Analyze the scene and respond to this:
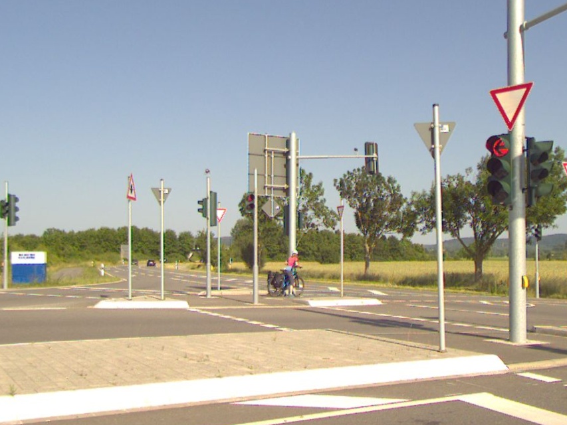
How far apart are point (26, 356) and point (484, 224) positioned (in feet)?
138

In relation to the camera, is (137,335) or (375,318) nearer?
(137,335)

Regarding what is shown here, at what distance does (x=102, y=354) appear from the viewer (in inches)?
301

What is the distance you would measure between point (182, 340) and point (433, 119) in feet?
14.9

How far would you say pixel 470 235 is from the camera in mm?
46797

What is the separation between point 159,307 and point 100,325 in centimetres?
387

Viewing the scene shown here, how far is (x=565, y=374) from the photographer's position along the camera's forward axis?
7.67 m

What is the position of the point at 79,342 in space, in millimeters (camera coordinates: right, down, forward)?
(-2782, 1708, 8815)

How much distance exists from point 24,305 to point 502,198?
10.8 metres

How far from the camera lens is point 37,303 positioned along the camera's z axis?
1562cm

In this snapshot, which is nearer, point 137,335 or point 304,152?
point 137,335

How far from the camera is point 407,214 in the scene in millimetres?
51797

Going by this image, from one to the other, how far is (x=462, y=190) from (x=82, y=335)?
4190cm

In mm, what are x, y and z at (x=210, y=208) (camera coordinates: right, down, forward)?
(-2785, -133, 24809)

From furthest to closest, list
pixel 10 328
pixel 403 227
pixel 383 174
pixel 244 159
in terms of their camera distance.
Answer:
pixel 383 174 > pixel 403 227 > pixel 244 159 > pixel 10 328

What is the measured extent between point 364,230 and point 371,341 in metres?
51.3

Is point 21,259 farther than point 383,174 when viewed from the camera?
No

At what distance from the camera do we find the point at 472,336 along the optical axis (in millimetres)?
10792

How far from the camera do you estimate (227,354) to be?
7.80 m

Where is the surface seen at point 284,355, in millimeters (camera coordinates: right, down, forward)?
(4, 1660, 7829)

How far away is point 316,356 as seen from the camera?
777 cm

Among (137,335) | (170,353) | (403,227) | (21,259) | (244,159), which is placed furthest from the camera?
(403,227)

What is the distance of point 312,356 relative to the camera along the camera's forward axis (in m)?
7.73
